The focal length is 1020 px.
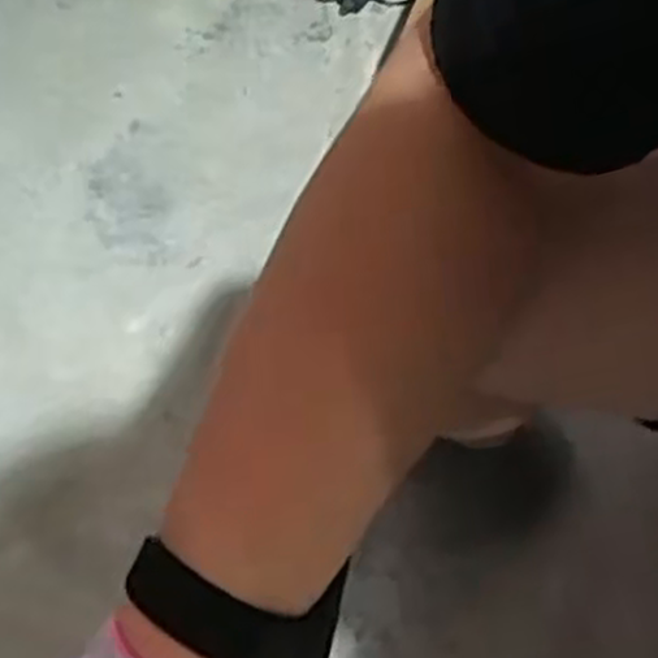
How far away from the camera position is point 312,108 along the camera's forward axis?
3.635 ft

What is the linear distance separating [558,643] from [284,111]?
1.968 ft

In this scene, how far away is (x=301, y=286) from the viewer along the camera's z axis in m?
0.376

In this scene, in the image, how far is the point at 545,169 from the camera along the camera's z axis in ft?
1.226

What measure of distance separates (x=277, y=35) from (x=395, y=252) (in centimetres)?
84.4

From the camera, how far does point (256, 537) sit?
1.147 feet

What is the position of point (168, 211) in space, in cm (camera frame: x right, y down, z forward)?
(-17.2, -12.7, 108.6)

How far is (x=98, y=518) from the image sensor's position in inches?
36.40

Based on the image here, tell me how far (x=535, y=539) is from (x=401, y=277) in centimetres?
62.9

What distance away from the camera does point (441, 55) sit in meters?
0.360

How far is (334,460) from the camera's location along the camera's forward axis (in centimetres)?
35.4

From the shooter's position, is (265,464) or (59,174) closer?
(265,464)

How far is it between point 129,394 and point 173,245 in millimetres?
172

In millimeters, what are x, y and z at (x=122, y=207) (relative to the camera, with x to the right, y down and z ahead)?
(-221, -131, 1088)

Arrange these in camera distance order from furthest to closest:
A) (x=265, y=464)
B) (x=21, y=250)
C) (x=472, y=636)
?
(x=21, y=250), (x=472, y=636), (x=265, y=464)

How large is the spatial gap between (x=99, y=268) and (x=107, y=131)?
6.54 inches

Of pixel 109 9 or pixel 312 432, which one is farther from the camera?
pixel 109 9

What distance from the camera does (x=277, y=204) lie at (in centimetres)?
107.2

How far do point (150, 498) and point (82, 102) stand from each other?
1.509 feet

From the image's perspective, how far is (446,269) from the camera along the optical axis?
0.373 m

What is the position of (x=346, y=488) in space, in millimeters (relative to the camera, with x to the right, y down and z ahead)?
(6, 54, 360)

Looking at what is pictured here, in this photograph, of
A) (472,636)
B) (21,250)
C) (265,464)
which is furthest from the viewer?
(21,250)

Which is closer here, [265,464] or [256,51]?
[265,464]
